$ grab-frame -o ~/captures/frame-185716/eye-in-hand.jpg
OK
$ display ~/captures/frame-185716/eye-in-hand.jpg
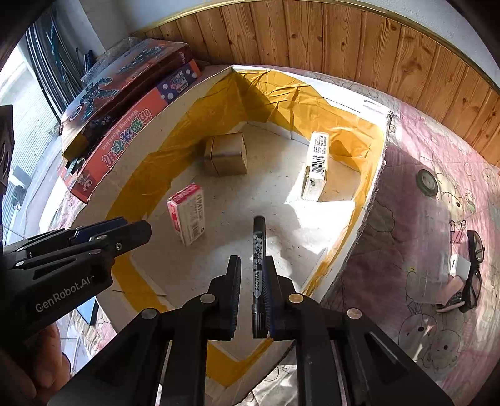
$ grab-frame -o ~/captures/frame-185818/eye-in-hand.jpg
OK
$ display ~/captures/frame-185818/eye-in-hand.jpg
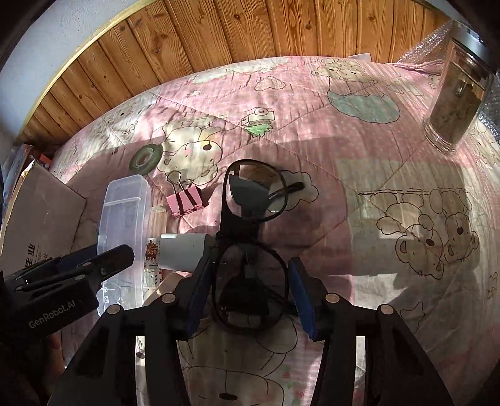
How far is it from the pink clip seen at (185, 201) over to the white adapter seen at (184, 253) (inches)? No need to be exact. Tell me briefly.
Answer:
roughly 2 inches
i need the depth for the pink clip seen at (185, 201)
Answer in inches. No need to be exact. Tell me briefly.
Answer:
Estimated at 7 inches.
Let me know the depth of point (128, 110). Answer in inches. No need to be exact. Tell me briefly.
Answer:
Somewhere near 13 inches.
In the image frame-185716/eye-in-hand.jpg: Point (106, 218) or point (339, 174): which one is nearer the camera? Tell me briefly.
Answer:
Point (106, 218), it seems.
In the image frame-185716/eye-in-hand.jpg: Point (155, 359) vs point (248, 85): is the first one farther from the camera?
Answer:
no
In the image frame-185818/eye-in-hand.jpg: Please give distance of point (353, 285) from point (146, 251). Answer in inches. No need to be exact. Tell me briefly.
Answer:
Estimated: 7 inches.
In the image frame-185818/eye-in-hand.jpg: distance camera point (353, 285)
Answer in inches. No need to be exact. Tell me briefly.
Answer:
5 inches, roughly.
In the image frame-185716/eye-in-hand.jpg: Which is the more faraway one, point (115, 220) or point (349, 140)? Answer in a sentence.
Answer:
Point (349, 140) lies farther out.
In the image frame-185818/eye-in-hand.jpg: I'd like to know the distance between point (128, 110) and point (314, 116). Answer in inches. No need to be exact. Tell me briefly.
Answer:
15 inches or so.
